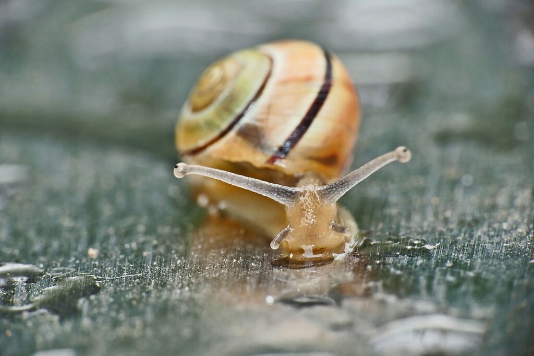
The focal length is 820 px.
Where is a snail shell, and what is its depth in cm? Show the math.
Position in the image: (268, 124)
Endpoints: (192, 183), (343, 68)
Apparent size = sqrt((343 - 192)^2 + (183 - 68)^2) = 190 px
Actual size ≈ 1.8 cm
Distance = focal length * actual size / apparent size = 820 * 1.8 / 190 = 7.8 cm
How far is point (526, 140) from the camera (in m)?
0.087
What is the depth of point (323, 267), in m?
0.066
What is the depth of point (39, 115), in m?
0.102
